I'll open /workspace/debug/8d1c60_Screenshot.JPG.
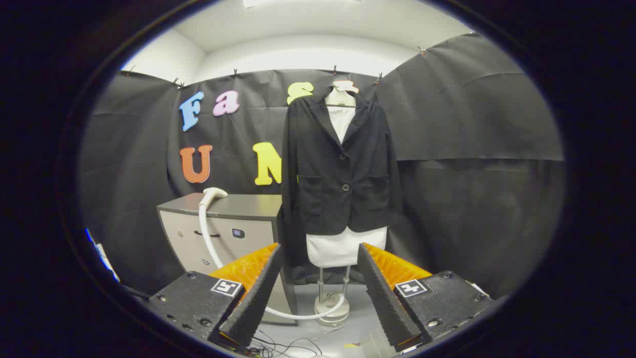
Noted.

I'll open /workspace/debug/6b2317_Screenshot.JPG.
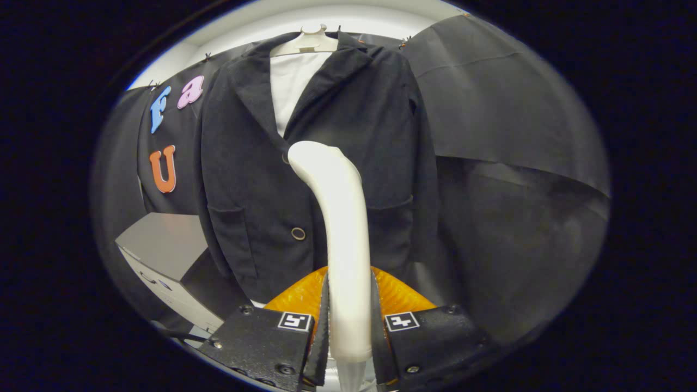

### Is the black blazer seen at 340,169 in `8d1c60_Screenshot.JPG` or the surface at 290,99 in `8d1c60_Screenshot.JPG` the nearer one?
the black blazer seen at 340,169 in `8d1c60_Screenshot.JPG`

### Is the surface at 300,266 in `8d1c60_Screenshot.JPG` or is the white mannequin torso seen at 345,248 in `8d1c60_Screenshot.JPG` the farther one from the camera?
the surface at 300,266 in `8d1c60_Screenshot.JPG`

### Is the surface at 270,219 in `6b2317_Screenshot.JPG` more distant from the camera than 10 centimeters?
yes

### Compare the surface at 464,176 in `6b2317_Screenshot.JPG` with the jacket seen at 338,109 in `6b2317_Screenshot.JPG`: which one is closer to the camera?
the jacket seen at 338,109 in `6b2317_Screenshot.JPG`

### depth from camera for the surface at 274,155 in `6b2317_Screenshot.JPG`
about 20.9 centimeters

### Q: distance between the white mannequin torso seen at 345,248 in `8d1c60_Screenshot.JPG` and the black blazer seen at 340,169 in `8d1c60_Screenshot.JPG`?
about 33.5 centimeters

